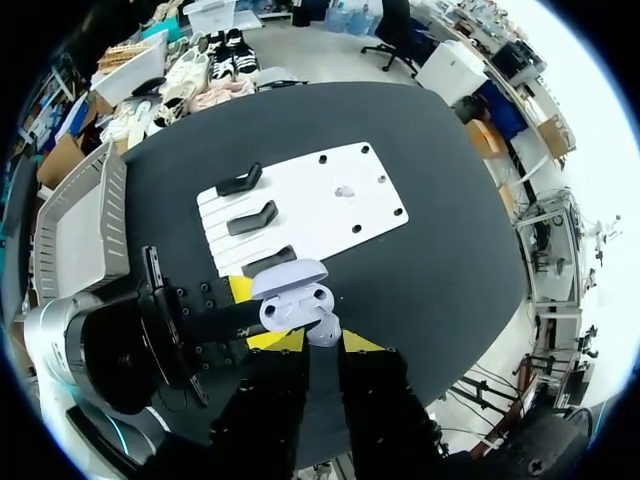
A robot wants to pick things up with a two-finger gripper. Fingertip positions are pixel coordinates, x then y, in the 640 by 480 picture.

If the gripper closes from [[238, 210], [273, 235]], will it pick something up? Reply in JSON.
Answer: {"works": true}

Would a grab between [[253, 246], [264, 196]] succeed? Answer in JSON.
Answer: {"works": true}

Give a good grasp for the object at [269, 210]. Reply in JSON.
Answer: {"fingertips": [[248, 210], [260, 238]]}

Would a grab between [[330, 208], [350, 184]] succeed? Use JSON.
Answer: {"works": true}

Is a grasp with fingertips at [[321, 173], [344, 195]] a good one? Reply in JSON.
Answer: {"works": false, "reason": "finger_hits_object"}

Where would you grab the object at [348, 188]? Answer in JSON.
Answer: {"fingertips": [[330, 186], [355, 208]]}

